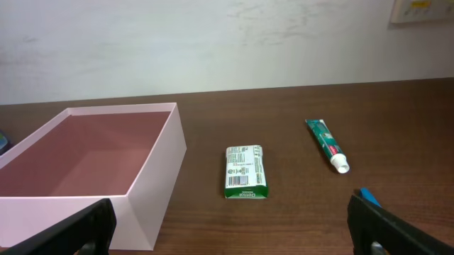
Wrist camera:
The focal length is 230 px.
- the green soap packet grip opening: 0.051m.
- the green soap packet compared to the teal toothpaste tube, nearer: The green soap packet.
